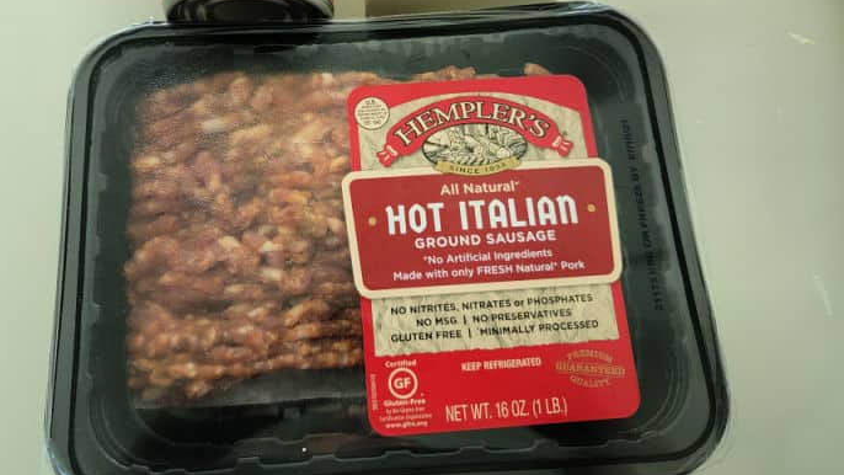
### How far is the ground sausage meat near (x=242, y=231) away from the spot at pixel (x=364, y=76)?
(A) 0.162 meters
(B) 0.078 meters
B

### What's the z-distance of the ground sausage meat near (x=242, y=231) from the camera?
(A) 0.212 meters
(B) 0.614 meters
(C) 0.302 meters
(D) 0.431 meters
D

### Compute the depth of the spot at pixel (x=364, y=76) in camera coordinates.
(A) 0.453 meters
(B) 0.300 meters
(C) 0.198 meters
A

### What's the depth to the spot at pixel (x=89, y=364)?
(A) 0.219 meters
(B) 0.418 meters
B

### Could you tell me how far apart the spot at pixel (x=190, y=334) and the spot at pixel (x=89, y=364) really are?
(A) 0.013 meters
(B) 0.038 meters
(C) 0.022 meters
B

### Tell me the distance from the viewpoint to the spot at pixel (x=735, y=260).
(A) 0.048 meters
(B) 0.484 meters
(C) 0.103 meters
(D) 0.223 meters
B

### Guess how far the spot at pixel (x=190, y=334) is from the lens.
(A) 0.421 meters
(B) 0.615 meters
A

